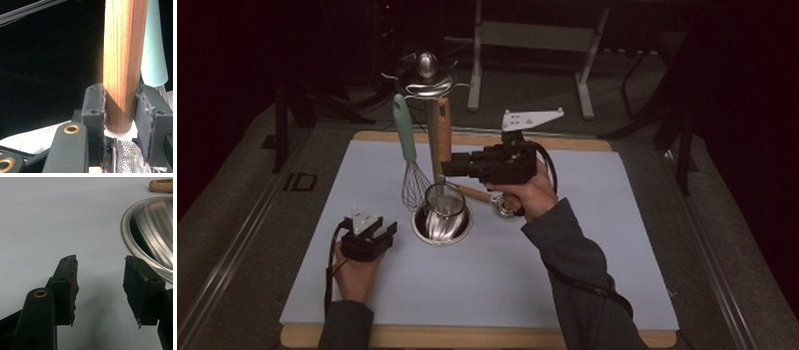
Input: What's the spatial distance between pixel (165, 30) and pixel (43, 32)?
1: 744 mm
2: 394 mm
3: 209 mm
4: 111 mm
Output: 1
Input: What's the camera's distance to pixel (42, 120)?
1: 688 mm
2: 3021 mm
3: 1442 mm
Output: 3
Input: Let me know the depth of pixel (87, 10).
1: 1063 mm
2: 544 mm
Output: 1
